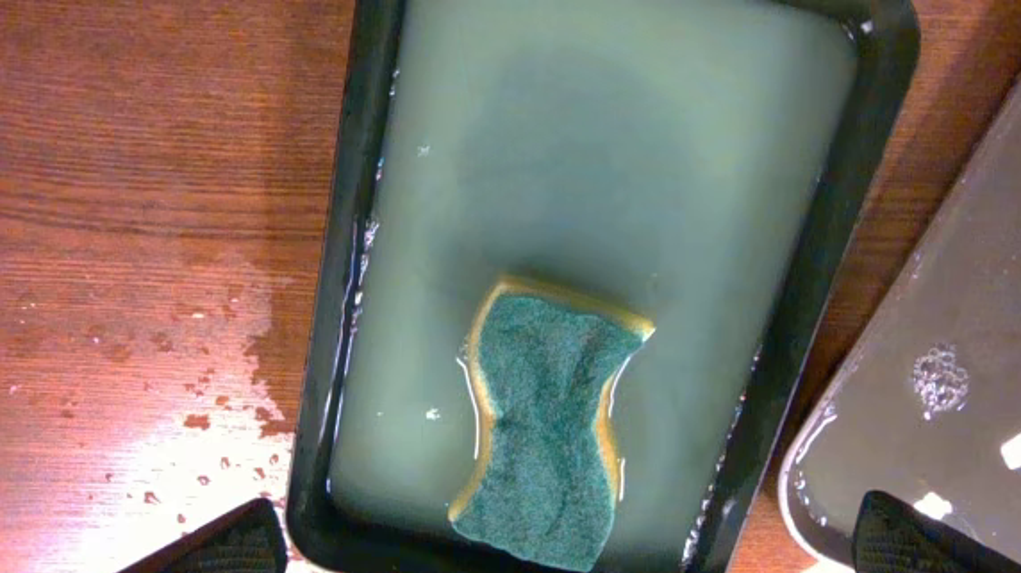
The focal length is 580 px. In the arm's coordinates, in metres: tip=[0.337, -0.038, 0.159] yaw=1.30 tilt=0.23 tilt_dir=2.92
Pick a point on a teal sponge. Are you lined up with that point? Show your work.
Teal sponge: at (554, 340)
Where the gripper would land: (575, 327)
Offset right in the image: about -0.008 m
Offset up in the image: about -0.005 m
Image right, in the arm's axes = (cos(yaw), sin(yaw)) = (cos(1.30), sin(1.30)) = (0.267, 0.964)
Image up, in the arm's axes = (-sin(yaw), cos(yaw)) = (-0.964, 0.267)
Move = offset right * image right + offset up * image up = -0.008 * (0.267, 0.964) + (-0.005) * (-0.964, 0.267) = (0.003, -0.009) m
New position = tip + move = (0.337, -0.038) + (0.003, -0.009) = (0.340, -0.047) m
Distance to move = sqrt(0.003^2 + (-0.009)^2) = 0.009 m
Lined up (within 0.02 m)? 0.009 < 0.02, so yes
